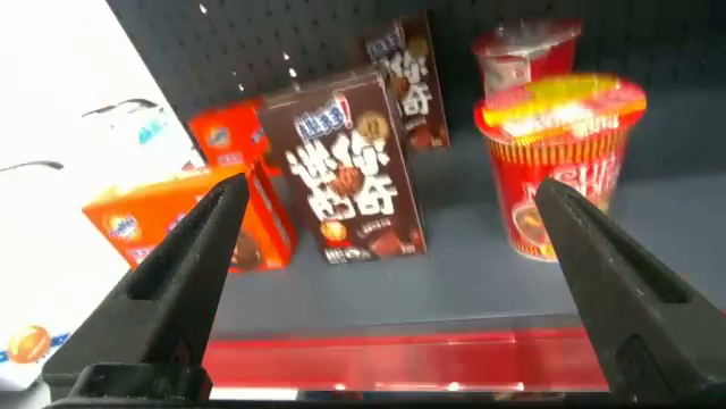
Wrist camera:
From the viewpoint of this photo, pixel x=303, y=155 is 10 in away.
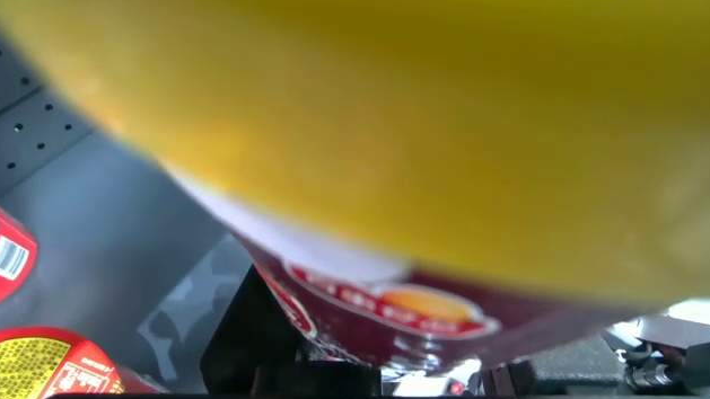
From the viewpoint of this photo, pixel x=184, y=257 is 11 in away.
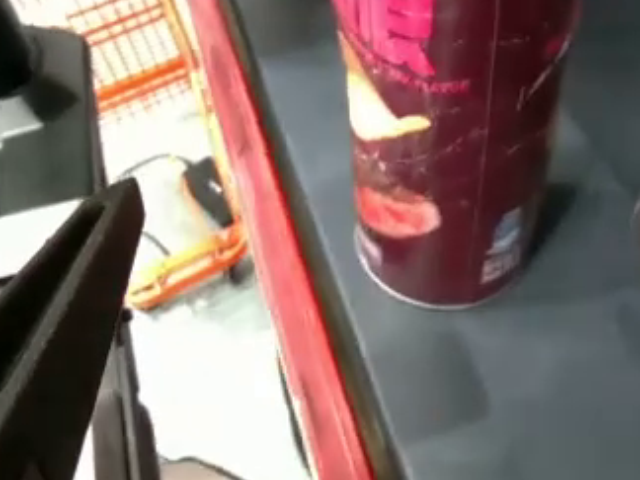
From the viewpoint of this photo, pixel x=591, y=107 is 11 in away.
